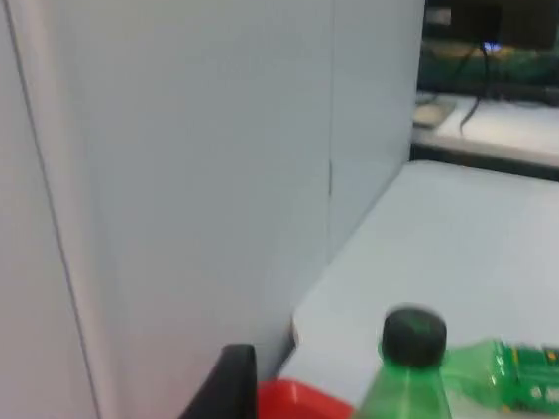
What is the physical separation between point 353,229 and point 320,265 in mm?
112

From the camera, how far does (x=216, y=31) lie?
40.2 centimetres

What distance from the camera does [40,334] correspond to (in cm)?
31.8

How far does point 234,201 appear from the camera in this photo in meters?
0.477

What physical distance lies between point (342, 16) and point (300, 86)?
0.342ft

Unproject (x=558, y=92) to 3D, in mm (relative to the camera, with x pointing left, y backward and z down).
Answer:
(-525, -1169, -220)

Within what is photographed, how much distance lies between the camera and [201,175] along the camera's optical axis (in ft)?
1.389

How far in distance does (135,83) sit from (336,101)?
33.8 centimetres

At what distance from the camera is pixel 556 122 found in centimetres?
110.4

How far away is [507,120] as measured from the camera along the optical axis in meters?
1.114

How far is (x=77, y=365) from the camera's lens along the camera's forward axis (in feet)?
1.157

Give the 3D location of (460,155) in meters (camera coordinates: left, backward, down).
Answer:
(-0.309, -1.050, -0.093)

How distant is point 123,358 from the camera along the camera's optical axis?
389 millimetres

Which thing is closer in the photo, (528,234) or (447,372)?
(447,372)

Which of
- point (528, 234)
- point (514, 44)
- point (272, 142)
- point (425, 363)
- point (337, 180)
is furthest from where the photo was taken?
point (514, 44)

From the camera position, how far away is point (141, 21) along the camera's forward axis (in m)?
0.332

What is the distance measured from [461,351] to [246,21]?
34.0cm

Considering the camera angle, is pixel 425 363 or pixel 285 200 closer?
pixel 425 363

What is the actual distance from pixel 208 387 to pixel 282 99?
17.42 inches

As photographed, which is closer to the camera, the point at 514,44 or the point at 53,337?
the point at 53,337

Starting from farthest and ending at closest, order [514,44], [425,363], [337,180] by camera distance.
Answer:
[514,44] → [337,180] → [425,363]

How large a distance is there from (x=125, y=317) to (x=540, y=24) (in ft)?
3.157

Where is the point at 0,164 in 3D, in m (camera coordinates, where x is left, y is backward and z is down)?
(0.126, -0.274, -0.020)
